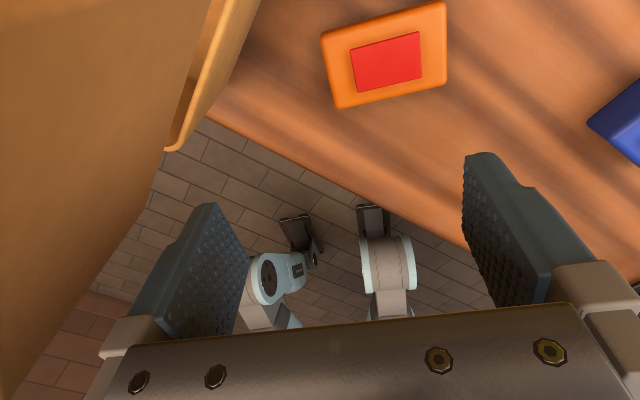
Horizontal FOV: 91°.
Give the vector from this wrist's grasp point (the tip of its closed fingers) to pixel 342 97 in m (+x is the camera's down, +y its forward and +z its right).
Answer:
(-0.071, 0.067, 0.005)

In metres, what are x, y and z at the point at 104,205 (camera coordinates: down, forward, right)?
(0.001, 0.071, -0.048)

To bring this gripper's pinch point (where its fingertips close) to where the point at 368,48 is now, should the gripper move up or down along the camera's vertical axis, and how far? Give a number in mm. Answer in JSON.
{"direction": "up", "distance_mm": 91}

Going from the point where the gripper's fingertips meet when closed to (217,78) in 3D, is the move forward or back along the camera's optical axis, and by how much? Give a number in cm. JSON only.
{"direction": "forward", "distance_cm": 2.1}

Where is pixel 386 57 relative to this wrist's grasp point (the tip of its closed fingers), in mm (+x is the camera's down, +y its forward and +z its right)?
(-87, 48, 29)

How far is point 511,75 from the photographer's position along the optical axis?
199 mm

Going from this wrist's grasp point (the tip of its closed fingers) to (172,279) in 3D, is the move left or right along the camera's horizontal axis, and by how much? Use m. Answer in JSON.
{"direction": "left", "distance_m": 0.055}

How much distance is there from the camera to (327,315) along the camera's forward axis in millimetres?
1713

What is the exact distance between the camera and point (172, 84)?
0.257ft

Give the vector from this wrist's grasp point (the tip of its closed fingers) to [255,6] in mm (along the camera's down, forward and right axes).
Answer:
(-106, 31, -42)

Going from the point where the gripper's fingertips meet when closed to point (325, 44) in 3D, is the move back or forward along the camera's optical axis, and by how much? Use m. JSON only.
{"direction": "forward", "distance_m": 0.048}

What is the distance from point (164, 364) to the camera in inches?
2.70

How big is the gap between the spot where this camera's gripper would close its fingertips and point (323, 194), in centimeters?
105.4

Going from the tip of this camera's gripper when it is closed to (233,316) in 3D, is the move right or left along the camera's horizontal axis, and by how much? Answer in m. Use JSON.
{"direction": "left", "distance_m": 0.043}

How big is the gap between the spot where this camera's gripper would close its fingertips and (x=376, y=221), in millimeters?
1100

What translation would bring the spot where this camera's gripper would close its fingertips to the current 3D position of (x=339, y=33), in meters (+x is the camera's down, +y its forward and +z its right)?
(-0.099, 0.045, 0.002)

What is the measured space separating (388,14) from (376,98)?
0.045m

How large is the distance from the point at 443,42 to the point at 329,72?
6.5cm

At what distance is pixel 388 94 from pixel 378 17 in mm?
43

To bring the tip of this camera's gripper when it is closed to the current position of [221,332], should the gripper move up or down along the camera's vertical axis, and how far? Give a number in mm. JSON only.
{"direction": "down", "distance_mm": 42}
